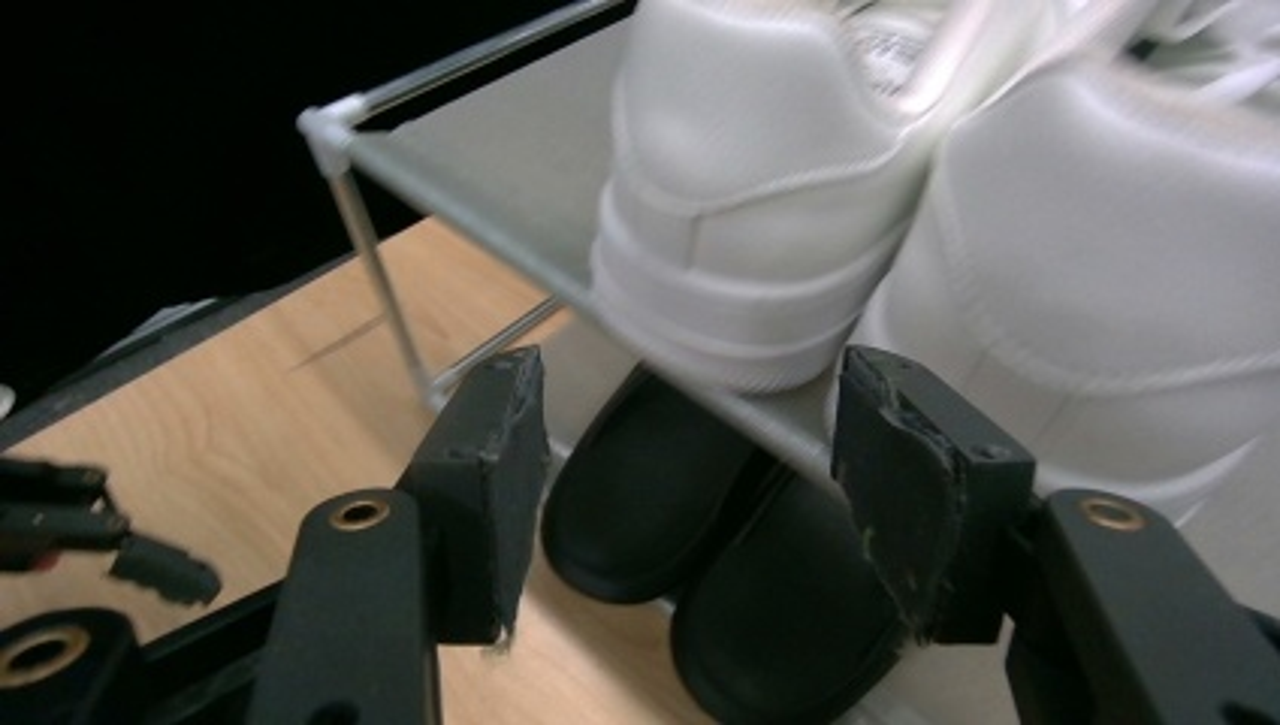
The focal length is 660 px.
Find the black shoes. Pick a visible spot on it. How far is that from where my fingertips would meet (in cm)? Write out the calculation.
Where the fingertips would meet: at (690, 400), depth ~ 11.2 cm
Black shoes: at (665, 499), depth ~ 34.4 cm
Forward = object depth - fingertip depth = 34.4 - 11.2 = 23.2 cm
Right of the fingertips ~ 0.5 cm
Down from the fingertips ~ 6.6 cm
Total distance = sqrt(forward**2 + right**2 + down**2) = sqrt(23.2**2 + 0.5**2 + 6.6**2) = 24.1 cm
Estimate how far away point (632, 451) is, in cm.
36.3
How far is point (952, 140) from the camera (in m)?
0.141
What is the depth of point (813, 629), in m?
0.301
